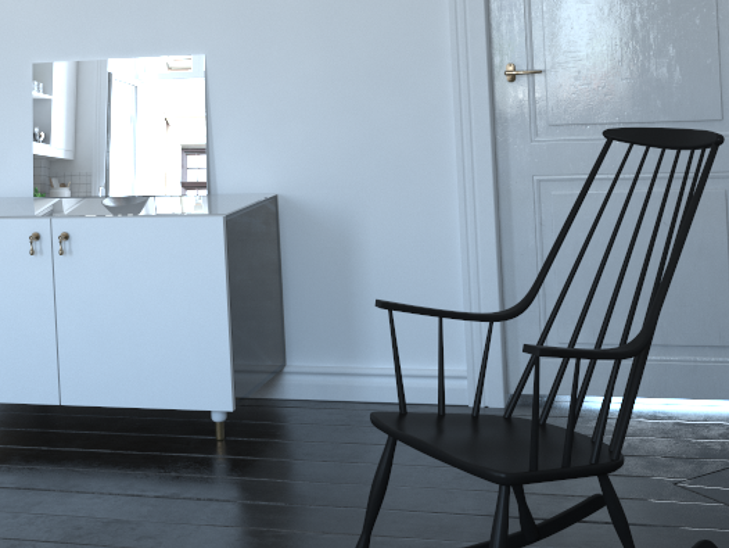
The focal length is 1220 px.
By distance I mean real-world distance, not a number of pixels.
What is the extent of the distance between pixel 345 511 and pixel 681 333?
4.57 feet

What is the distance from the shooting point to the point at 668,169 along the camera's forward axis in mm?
4075

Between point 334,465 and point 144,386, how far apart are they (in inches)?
26.8

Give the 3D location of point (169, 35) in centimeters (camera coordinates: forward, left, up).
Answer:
(435, 71, 86)

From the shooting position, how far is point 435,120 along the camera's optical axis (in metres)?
4.18

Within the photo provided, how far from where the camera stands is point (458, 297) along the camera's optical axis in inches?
168

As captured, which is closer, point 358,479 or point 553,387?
point 553,387

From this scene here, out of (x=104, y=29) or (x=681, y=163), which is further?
(x=104, y=29)

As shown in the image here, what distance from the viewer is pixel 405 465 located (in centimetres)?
377

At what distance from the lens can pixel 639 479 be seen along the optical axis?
3.58 meters

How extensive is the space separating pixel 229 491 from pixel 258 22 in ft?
5.34

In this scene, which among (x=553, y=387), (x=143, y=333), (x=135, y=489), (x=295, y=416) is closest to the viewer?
(x=553, y=387)

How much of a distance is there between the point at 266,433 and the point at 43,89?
1.53 m

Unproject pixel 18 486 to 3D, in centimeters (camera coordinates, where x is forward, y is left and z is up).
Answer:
(372, 102, -61)

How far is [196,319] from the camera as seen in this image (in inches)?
154

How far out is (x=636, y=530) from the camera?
323 cm

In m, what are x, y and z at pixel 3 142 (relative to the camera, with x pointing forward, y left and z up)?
(4.59, 1.38, 0.49)

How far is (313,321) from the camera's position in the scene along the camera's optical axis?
442 cm

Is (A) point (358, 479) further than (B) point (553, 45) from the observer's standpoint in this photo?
No

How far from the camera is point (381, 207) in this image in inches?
169

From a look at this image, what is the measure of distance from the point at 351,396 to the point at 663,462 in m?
1.16

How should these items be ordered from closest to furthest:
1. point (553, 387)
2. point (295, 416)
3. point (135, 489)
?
point (553, 387) → point (135, 489) → point (295, 416)

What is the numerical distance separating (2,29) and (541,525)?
2.72m
